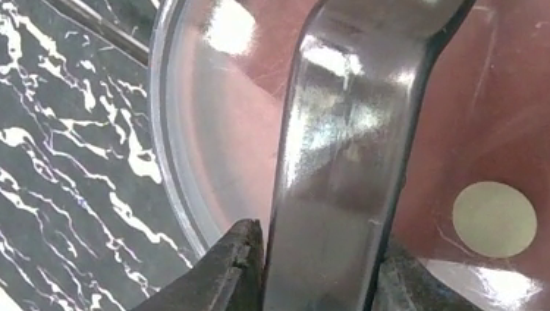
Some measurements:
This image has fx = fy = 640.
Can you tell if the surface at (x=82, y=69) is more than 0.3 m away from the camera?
Yes.
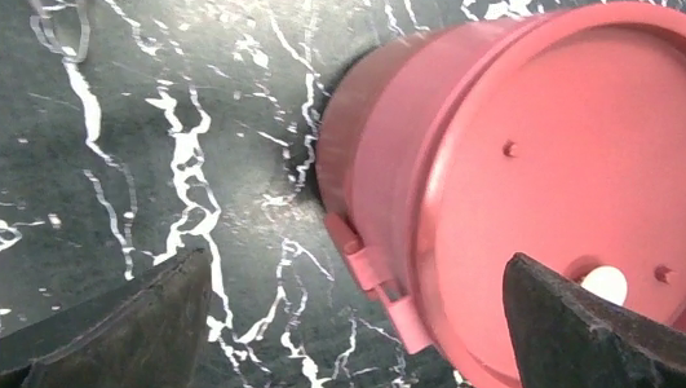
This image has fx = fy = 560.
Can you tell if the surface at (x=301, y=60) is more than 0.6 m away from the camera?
No.
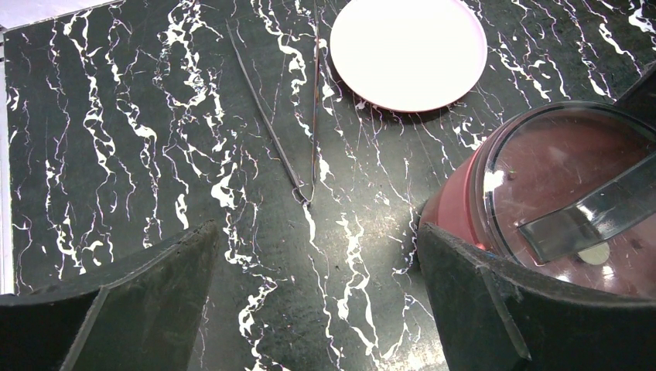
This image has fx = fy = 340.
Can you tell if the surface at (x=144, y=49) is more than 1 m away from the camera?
No.
